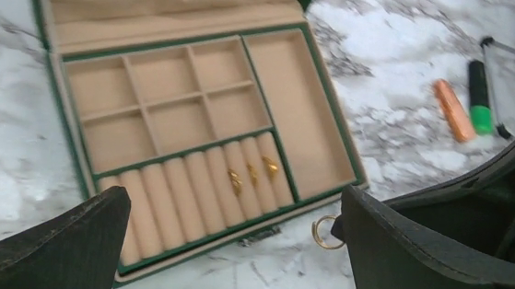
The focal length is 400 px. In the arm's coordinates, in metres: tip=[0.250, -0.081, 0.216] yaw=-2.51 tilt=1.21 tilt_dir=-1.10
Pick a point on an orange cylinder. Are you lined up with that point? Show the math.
Orange cylinder: at (454, 110)
Where the gripper would land, going straight down: (160, 230)
Error right in the image ~ 0.364 m
Error up in the image ~ 0.162 m
Image right, in the arm's axes = (cos(yaw), sin(yaw)) = (cos(-2.51), sin(-2.51)) = (-0.807, -0.590)
Image up, in the arm's axes = (-sin(yaw), cos(yaw)) = (0.590, -0.807)
Move = error right * image right + error up * image up = 0.364 * (-0.807, -0.590) + 0.162 * (0.590, -0.807) = (-0.198, -0.345) m
New position = tip + move = (0.250, -0.081) + (-0.198, -0.345) = (0.052, -0.426) m
Length of the move = sqrt((-0.198)**2 + (-0.345)**2) = 0.398 m
Lined up (within 0.02 m)? 0.398 >= 0.02, so no
